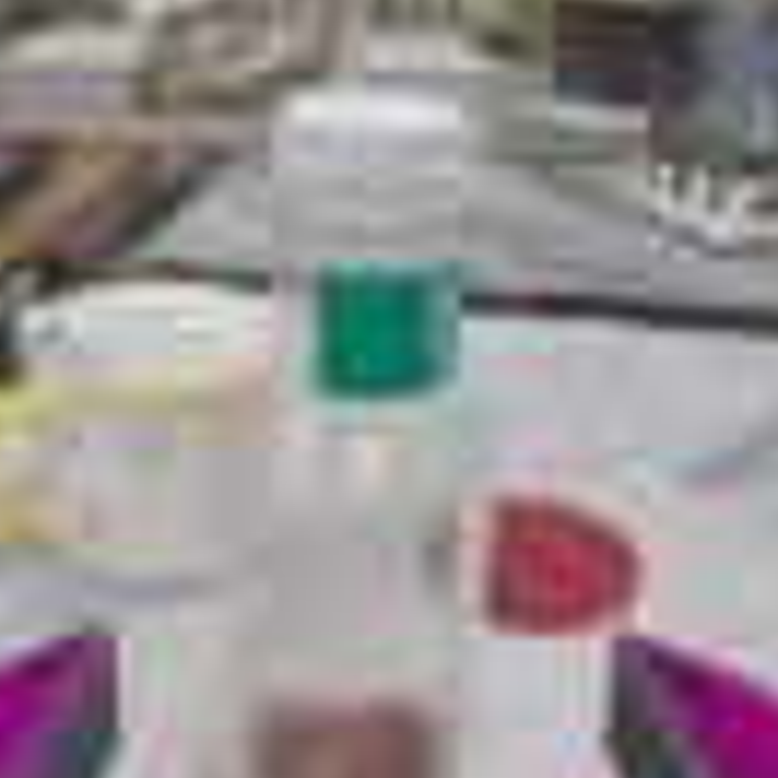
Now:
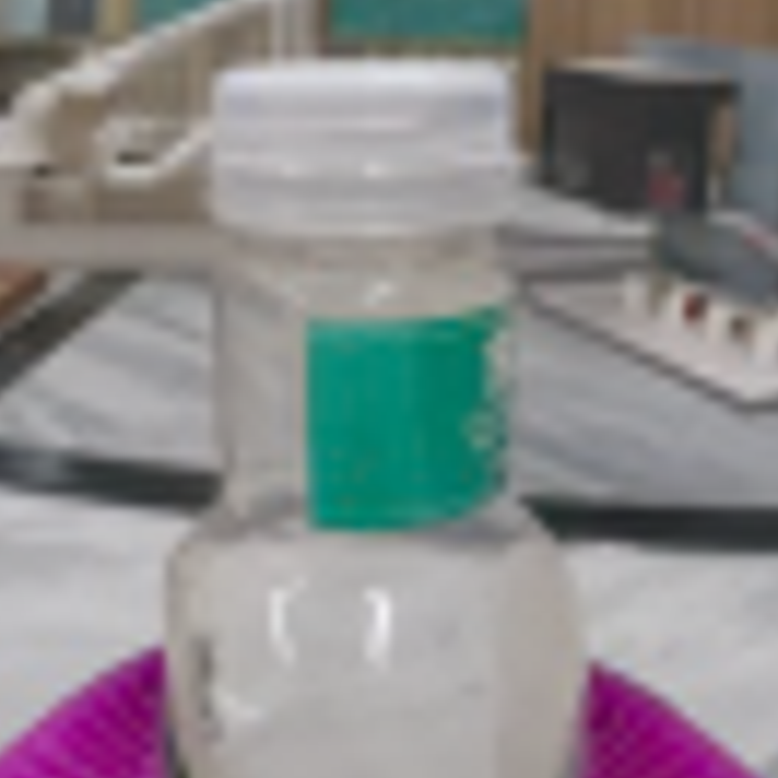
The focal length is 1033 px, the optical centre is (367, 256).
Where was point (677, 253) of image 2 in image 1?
[665, 140]
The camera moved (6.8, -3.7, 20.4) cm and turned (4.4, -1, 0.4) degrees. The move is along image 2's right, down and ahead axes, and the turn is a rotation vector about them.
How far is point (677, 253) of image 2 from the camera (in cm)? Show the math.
Same point in image 1: (665, 140)
Lens distortion: too large to triangulate
Depth ≈ 75.2 cm
